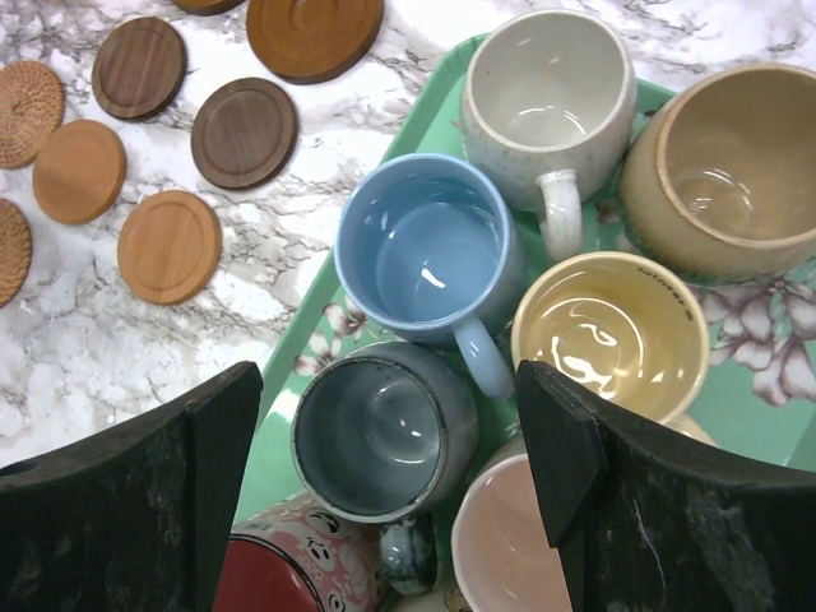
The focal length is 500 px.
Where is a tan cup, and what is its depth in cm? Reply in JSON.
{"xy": [718, 185], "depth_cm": 28.6}
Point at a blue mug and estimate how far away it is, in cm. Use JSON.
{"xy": [429, 255], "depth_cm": 33.3}
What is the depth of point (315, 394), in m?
0.259
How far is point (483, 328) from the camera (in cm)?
24.9
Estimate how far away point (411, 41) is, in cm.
36.4
